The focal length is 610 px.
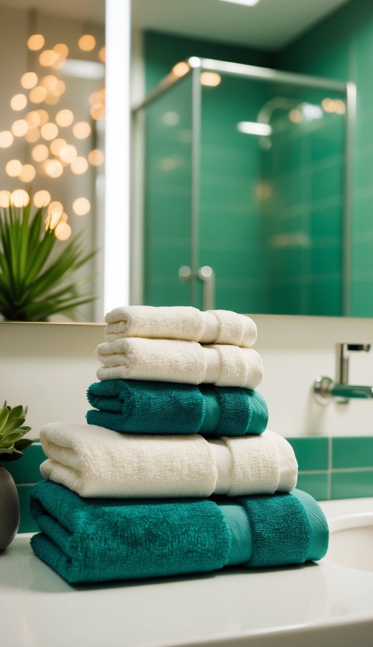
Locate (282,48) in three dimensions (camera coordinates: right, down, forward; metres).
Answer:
(0.19, -0.55, 1.22)

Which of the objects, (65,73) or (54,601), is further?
(65,73)

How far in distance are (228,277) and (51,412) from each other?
41 centimetres

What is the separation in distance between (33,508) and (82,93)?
70 centimetres

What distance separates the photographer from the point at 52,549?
2.49 feet

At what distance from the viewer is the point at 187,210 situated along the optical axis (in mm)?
1147

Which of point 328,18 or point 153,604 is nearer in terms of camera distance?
point 153,604

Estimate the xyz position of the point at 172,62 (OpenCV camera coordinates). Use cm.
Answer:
(-3, -49, 115)

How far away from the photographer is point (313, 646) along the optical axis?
1.99ft

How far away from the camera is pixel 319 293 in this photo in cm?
127

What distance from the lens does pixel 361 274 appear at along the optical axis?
1.32 meters

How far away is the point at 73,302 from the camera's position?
1066mm

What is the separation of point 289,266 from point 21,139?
561 millimetres

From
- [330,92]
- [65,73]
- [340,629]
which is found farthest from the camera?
[330,92]

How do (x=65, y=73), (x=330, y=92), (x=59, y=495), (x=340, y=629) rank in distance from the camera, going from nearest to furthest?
(x=340, y=629), (x=59, y=495), (x=65, y=73), (x=330, y=92)

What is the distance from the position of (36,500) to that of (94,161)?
586 mm

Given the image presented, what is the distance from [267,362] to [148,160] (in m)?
0.45

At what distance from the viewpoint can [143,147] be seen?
3.67 feet

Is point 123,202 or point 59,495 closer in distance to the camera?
point 59,495

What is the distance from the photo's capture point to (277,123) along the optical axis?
1.23 metres

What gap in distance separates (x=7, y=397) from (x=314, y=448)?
588 mm

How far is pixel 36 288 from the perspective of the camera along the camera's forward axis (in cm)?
104

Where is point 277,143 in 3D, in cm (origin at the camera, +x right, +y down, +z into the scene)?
(18, -36, 123)
